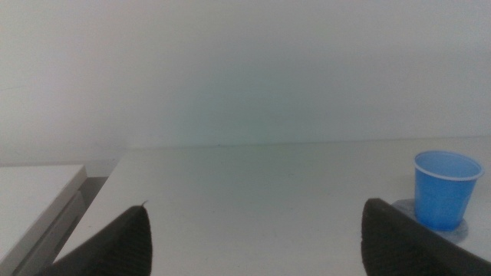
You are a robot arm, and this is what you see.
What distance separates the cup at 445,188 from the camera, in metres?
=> Maybe 0.386 metres.
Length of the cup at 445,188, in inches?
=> close to 3.7 inches
